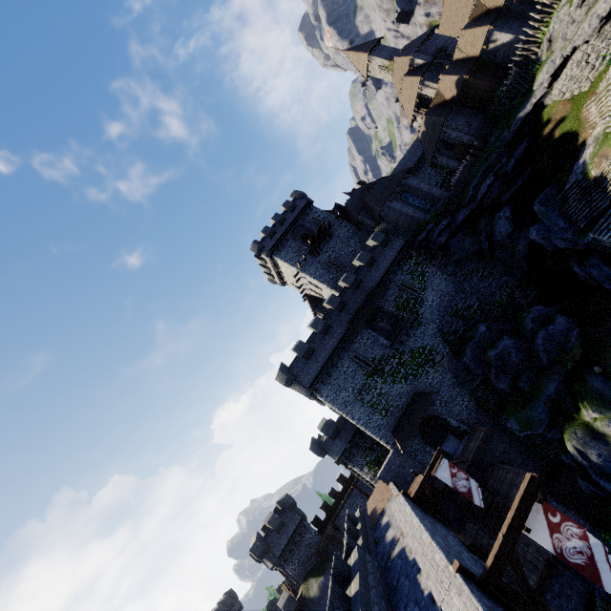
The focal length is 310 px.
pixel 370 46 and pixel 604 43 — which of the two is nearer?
pixel 604 43

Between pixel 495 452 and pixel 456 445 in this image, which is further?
pixel 456 445

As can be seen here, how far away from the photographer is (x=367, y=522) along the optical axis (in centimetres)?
2394

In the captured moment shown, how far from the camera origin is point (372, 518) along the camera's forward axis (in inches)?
968

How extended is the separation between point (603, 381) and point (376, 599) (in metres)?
20.3

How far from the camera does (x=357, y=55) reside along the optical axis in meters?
48.3

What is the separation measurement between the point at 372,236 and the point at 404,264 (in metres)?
4.72

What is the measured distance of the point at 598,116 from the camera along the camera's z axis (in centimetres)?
2250

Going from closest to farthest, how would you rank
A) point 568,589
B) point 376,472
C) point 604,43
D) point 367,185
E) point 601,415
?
point 568,589 → point 601,415 → point 604,43 → point 376,472 → point 367,185

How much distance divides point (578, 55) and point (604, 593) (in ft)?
113

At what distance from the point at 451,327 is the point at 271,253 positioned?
24598mm

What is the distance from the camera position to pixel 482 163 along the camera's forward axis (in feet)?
102

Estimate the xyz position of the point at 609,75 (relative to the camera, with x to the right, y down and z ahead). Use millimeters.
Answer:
(21866, -16511, 21969)

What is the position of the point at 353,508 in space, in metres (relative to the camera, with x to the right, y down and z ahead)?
(6.13, 25.77, 38.81)

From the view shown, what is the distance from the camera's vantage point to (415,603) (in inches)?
454

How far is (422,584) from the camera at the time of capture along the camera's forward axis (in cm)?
1184

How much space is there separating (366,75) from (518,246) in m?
39.0

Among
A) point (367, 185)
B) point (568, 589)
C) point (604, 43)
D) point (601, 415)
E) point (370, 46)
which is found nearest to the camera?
point (568, 589)

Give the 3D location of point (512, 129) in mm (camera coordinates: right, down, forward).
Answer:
(19398, -16531, 28672)

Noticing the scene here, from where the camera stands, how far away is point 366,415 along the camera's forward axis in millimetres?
28656

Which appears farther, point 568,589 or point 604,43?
point 604,43

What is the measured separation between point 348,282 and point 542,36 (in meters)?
25.0

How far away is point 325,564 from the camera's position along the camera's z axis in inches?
1318
